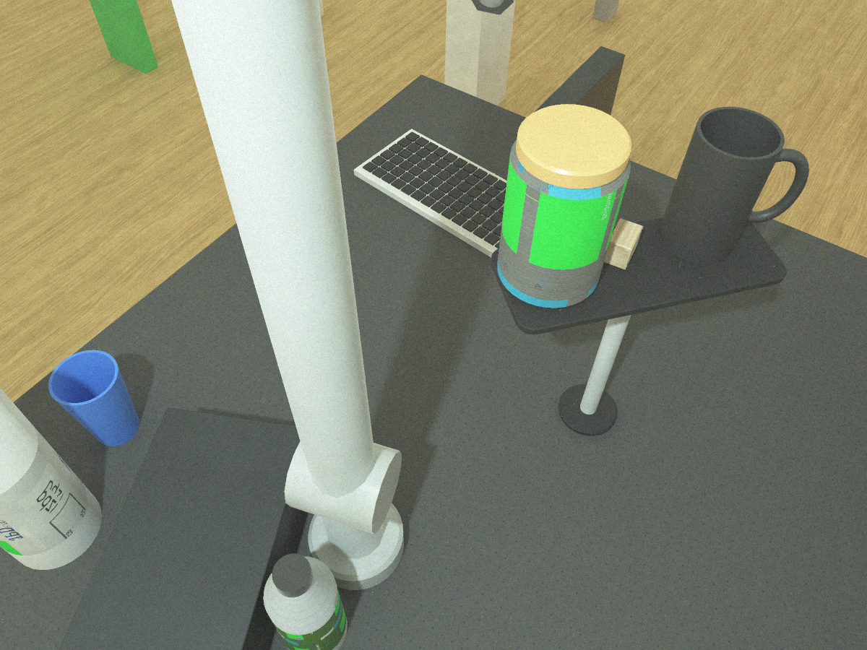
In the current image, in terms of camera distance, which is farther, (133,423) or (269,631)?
(133,423)

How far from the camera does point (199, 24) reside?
0.255 m

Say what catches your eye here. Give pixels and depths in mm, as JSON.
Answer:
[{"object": "bottle", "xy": [305, 604], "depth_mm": 563}, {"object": "block", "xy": [623, 243], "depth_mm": 601}]

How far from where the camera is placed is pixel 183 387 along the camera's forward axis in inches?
32.95

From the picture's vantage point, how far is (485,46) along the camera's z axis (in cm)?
211.1

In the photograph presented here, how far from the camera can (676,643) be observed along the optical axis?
0.668 meters

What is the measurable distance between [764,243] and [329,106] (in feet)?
1.563

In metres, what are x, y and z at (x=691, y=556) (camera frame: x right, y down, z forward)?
(0.260, 0.234, 0.719)

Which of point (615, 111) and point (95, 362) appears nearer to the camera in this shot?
point (95, 362)

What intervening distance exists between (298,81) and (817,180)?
7.454ft

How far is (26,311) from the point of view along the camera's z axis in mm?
1825

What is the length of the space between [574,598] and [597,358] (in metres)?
0.237

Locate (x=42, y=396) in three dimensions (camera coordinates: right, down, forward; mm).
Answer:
(-454, 83, 827)

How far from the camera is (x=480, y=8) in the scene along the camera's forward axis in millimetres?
675

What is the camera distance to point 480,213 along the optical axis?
1.002 metres

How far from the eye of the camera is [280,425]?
0.701 m

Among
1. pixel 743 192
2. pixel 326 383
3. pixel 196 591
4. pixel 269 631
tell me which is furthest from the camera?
pixel 269 631

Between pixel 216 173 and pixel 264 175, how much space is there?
1983mm
